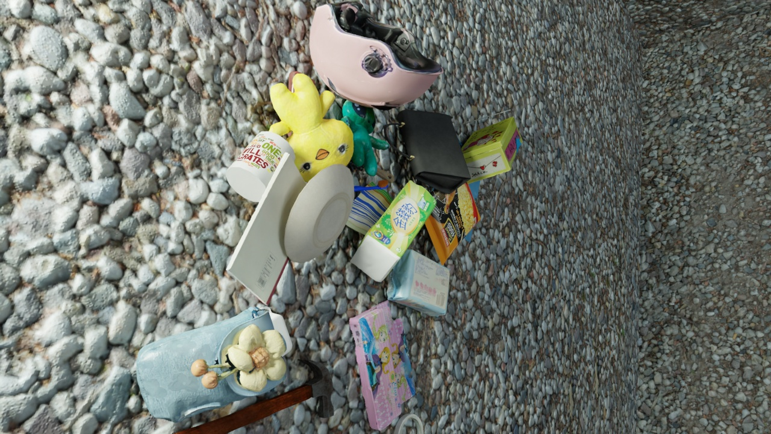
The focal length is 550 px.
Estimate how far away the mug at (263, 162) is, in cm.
90.1
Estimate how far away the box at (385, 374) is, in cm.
112.8
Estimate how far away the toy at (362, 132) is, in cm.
107.0
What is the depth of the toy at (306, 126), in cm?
95.5
